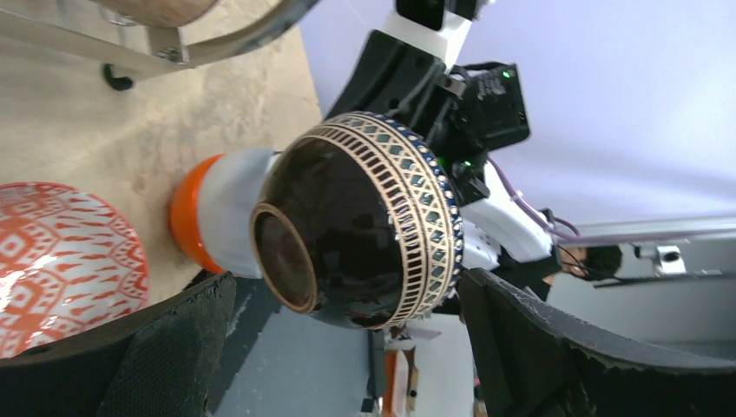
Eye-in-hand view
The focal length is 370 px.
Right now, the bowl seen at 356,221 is 2.2 centimetres from the gripper tips.
